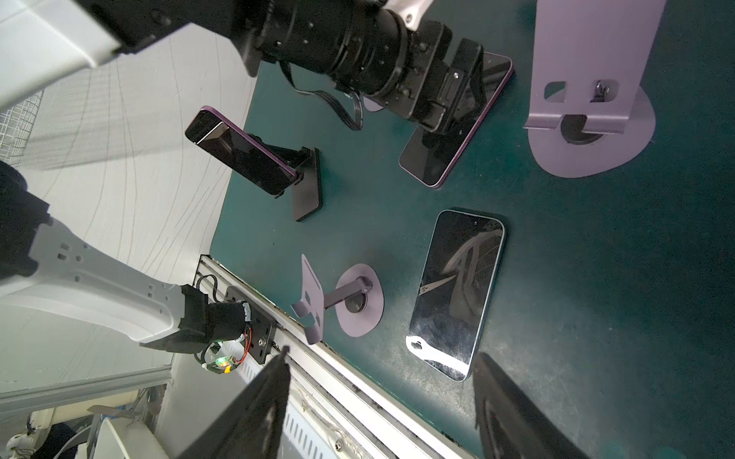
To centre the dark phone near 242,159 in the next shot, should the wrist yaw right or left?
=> Left.
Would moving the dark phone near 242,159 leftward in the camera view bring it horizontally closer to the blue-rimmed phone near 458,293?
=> No.
